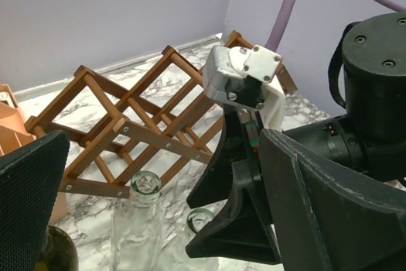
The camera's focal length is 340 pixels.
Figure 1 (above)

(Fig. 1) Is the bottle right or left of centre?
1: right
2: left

2

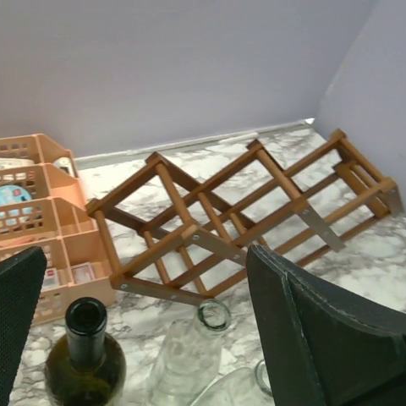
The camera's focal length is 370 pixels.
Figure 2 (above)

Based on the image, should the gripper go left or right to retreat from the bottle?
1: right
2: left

1

